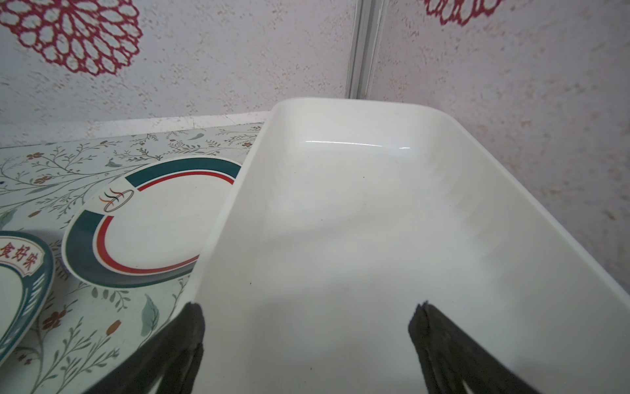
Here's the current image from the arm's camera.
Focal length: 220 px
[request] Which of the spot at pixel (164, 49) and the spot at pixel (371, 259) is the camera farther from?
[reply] The spot at pixel (164, 49), I'd say.
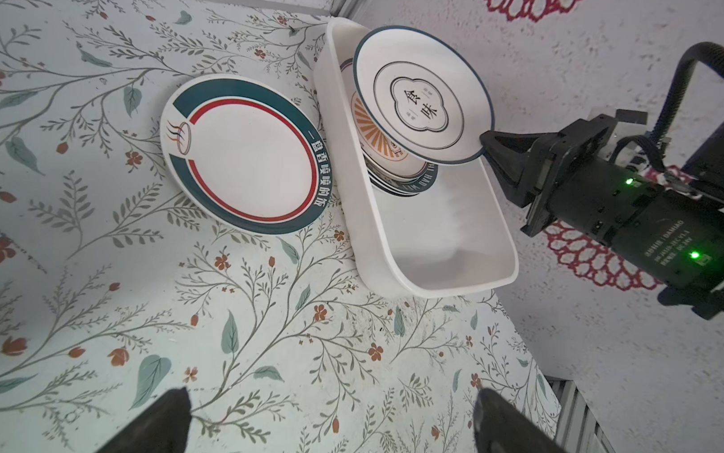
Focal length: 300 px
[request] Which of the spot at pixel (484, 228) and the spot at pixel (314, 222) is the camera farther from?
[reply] The spot at pixel (484, 228), I'd say.
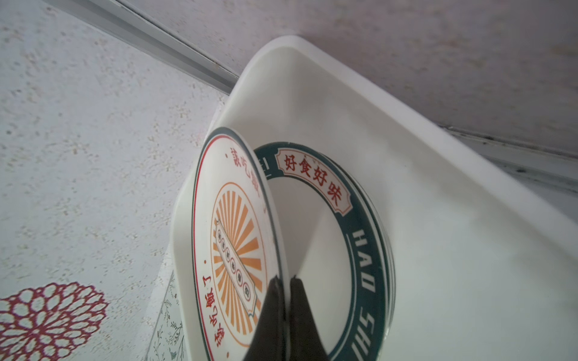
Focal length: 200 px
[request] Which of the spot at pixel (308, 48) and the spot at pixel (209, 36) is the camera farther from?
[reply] The spot at pixel (209, 36), I'd say.
